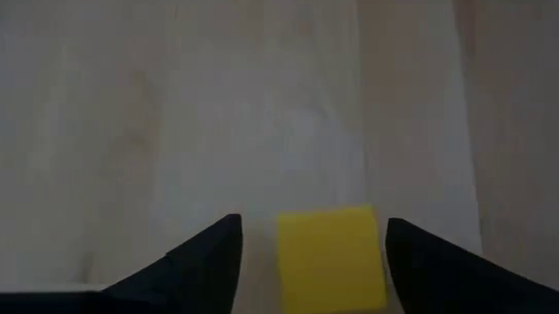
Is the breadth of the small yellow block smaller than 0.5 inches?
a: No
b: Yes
a
